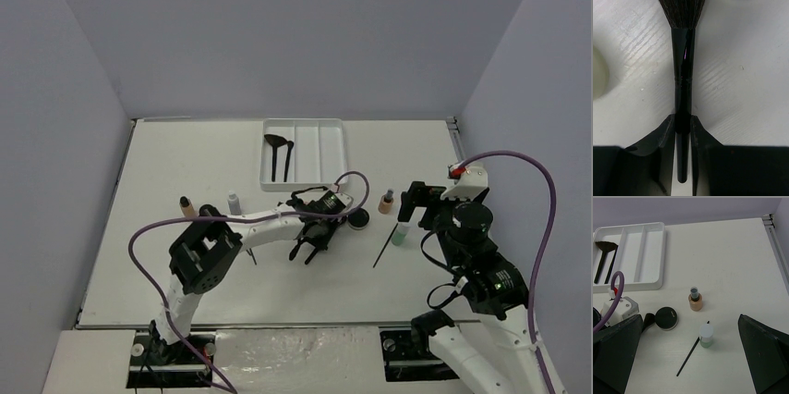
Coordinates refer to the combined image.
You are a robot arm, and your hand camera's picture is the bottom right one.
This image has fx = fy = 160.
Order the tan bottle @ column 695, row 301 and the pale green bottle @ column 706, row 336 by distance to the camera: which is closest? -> The pale green bottle
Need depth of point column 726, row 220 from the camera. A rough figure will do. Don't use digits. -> Sixty-eight centimetres
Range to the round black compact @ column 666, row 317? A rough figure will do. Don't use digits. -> Forty-four centimetres
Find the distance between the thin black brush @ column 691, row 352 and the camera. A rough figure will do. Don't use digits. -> Forty-two centimetres
